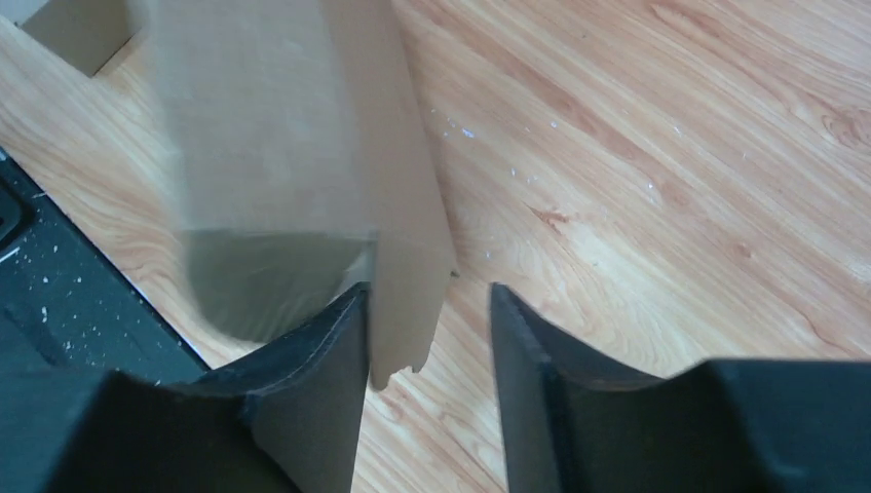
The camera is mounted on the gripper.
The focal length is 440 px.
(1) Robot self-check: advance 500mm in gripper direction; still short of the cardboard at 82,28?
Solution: Nope
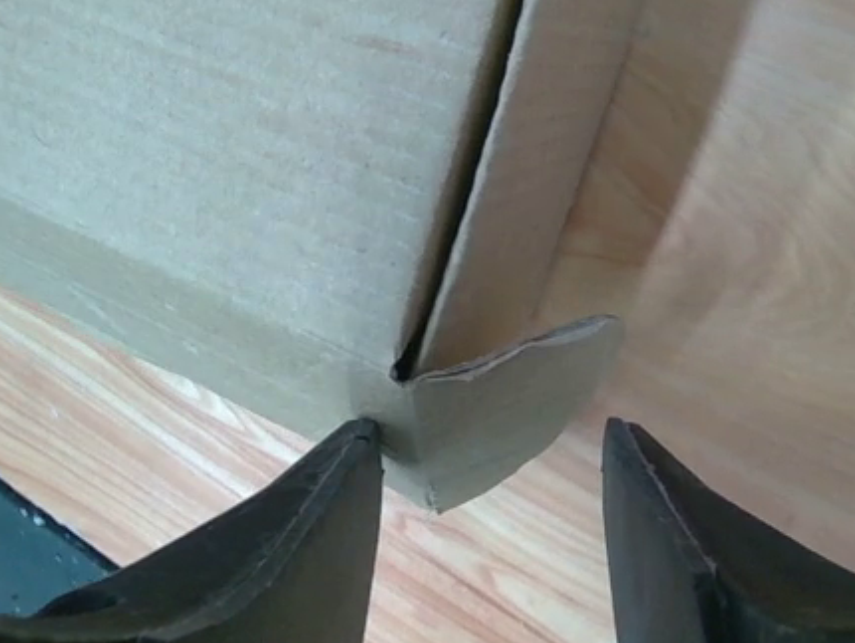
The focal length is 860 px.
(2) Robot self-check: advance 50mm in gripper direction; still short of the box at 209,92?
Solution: Nope
